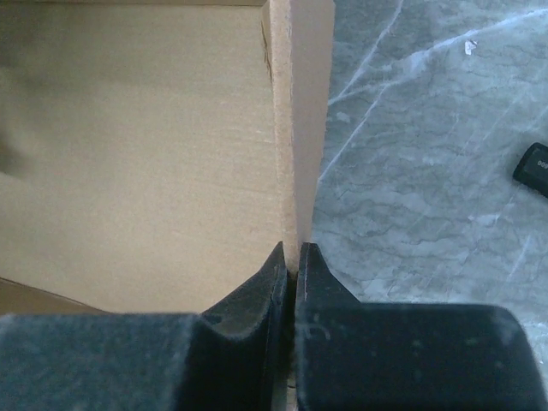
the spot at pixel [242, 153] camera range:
17.5 cm.
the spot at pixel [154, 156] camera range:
19.2 cm.
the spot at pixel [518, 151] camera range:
20.3 cm.
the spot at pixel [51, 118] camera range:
21.7 cm.
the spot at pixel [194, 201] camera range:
18.8 cm.
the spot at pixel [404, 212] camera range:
21.9 cm.
